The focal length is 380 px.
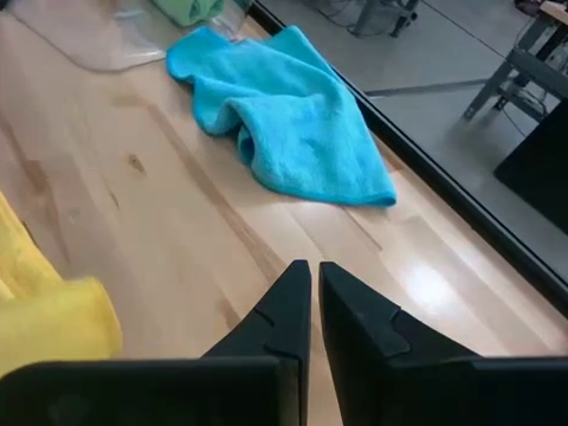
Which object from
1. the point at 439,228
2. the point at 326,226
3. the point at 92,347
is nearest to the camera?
the point at 92,347

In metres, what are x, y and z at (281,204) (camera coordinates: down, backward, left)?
(-0.008, -0.324, 0.002)

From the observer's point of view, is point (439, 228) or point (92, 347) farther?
point (439, 228)

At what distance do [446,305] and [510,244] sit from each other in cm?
12.2

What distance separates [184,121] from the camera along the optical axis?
356 mm

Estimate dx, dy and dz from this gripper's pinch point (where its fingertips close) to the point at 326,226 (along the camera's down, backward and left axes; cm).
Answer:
(-0.7, -21.6, -2.4)

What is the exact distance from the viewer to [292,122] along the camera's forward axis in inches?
14.43

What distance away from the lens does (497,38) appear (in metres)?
4.158

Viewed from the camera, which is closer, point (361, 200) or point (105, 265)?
point (105, 265)

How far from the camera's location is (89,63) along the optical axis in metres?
0.367

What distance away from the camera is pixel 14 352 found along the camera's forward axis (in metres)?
0.177

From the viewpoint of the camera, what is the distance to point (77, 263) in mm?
231

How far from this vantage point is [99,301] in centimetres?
20.9

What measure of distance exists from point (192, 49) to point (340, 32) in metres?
3.071

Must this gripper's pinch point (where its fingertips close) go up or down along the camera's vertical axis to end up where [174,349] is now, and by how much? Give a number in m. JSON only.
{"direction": "down", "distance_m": 0.059}

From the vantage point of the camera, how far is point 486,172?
242.5cm

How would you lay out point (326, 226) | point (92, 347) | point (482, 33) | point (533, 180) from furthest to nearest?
point (482, 33) → point (533, 180) → point (326, 226) → point (92, 347)

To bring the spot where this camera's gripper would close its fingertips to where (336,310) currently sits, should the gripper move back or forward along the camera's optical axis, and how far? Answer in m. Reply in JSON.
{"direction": "back", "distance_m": 0.022}

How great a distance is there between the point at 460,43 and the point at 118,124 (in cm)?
465.1

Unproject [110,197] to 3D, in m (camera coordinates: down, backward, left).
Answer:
(-0.011, -0.271, 0.122)

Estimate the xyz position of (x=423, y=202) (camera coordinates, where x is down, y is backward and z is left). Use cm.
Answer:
(-1.0, -39.7, -14.4)

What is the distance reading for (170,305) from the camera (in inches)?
9.16

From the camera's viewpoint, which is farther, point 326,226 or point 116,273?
point 326,226

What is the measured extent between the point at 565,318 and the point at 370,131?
270mm

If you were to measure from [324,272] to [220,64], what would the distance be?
37.5 cm

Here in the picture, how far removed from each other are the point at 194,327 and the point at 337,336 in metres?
0.161

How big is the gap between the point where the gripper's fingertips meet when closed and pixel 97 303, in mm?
152
